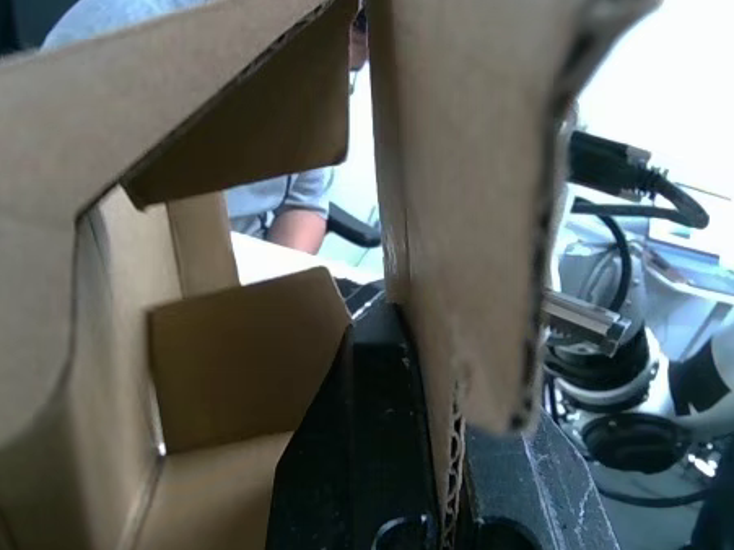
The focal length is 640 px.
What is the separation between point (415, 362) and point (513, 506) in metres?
0.020

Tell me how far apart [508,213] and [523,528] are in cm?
2.9

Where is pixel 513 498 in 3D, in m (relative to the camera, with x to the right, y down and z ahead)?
(0.014, 0.021, 0.061)

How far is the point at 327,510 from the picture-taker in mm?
61

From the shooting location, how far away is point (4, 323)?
7.4 cm

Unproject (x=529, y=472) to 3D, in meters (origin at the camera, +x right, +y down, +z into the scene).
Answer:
(0.016, 0.020, 0.064)

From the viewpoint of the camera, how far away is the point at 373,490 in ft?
0.201

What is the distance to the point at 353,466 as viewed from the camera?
6.4cm

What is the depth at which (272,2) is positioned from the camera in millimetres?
59

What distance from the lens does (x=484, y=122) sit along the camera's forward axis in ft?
0.201

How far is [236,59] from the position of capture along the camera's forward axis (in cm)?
5.8

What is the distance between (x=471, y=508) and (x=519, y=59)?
4.1cm

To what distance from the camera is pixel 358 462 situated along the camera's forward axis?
0.208 ft

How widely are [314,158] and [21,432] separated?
0.067 m

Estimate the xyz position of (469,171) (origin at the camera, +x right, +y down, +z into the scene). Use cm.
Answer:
(1.0, -1.0, 6.4)

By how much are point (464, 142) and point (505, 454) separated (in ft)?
0.105

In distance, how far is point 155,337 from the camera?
0.135 metres
